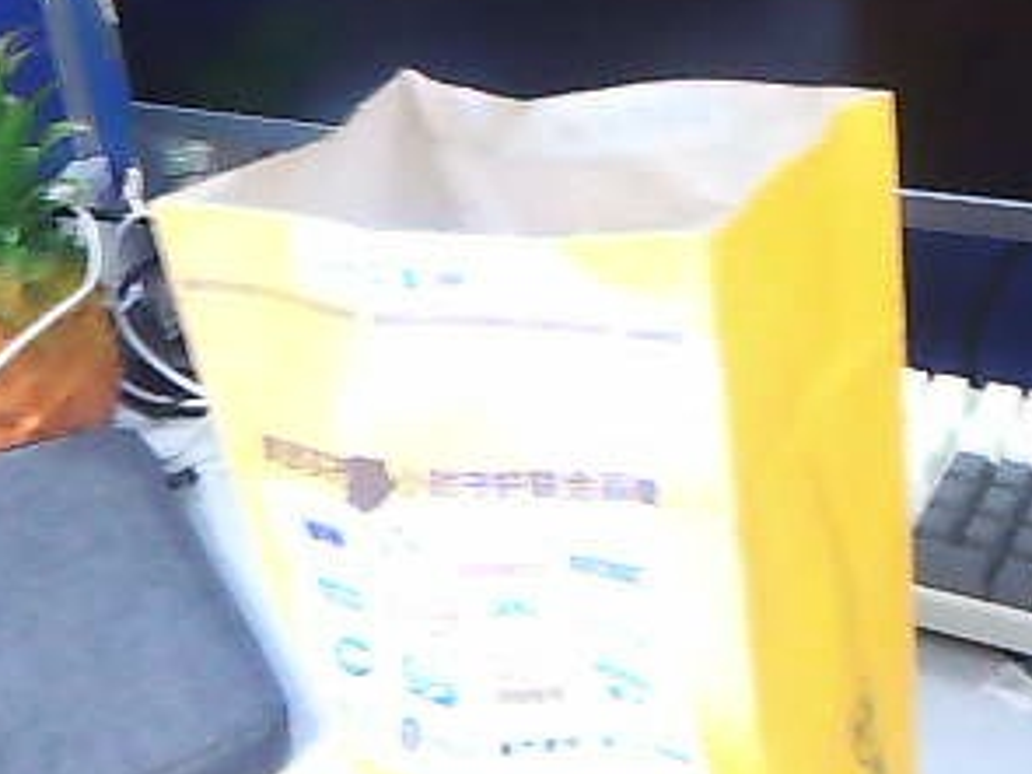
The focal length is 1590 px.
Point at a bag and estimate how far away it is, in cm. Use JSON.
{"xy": [547, 365], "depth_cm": 35.8}
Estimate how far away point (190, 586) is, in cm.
68.9
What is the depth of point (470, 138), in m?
0.445
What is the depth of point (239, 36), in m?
0.754
